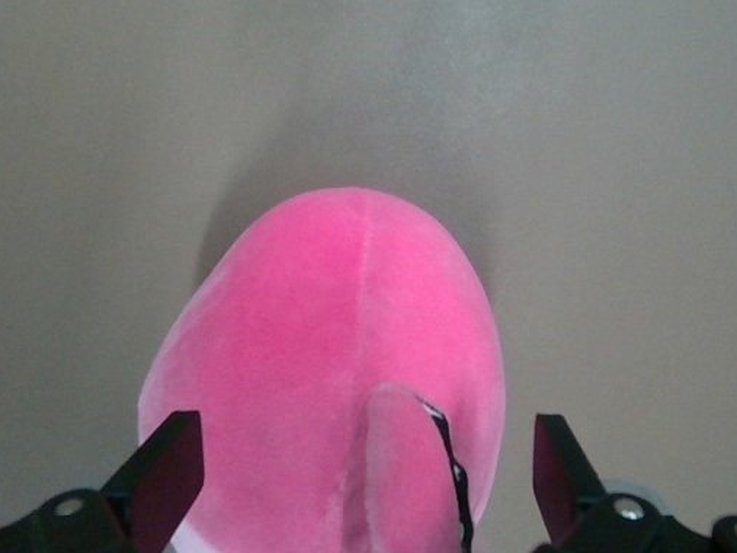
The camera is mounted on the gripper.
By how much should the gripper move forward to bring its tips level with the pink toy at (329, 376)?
1.5 centimeters
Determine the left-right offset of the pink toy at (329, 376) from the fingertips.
left by 1.4 centimeters
